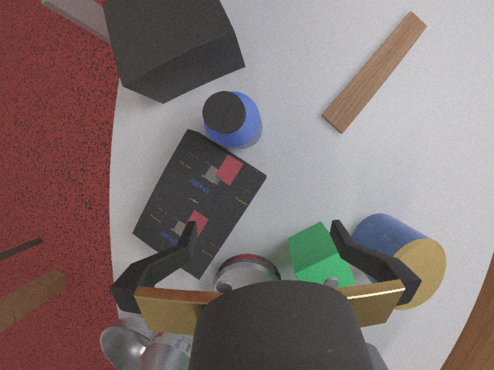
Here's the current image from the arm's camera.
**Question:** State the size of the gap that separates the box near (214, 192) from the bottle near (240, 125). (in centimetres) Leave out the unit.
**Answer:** 0.7

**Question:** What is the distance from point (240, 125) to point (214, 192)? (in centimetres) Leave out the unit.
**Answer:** 10.1

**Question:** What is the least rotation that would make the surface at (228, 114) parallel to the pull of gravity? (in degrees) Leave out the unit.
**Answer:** 90

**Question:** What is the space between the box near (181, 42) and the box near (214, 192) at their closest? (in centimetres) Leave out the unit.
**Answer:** 5.2

